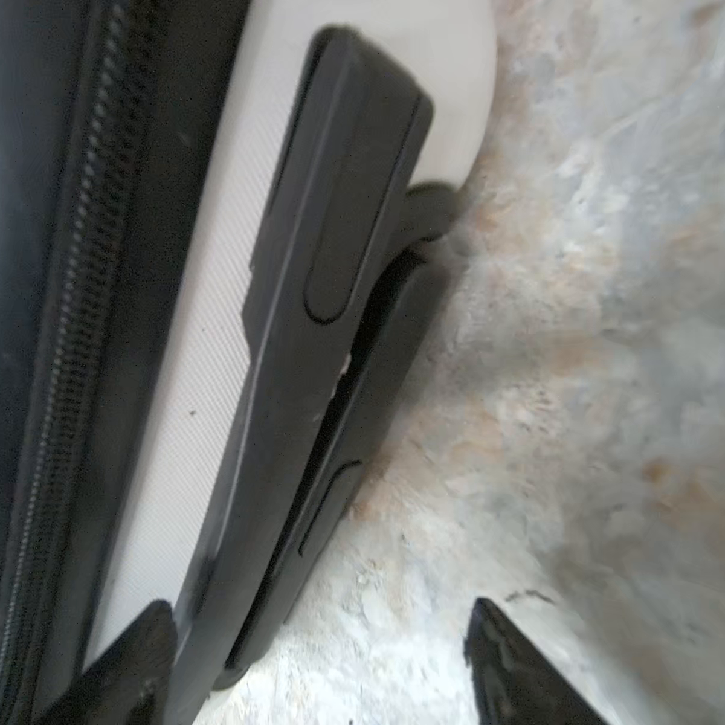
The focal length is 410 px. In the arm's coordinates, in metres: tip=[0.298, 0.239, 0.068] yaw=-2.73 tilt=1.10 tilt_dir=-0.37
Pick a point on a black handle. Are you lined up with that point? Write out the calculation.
Black handle: pixel (336, 251)
Spot straight below the gripper: (442, 589)
Error right in the image ≈ 0.031 m (measured parallel to the ground, though from here the point appears left of the landing spot)
Error up in the image ≈ 0.069 m
Image right, in the arm's axes = (cos(yaw), sin(yaw)) = (cos(-2.73), sin(-2.73)) = (-0.916, -0.400)
Image up, in the arm's axes = (-sin(yaw), cos(yaw)) = (0.400, -0.916)
Move = error right × image right + error up × image up = 0.031 × (-0.916, -0.400) + 0.069 × (0.400, -0.916) = (-0.001, -0.076) m
Target = tip + move = (0.298, 0.239) + (-0.001, -0.076) = (0.297, 0.163) m
Distance to move = √((-0.001)² + (-0.076)²) = 0.076 m
Lined up (within 0.02 m)? 0.076 ≥ 0.02, so no
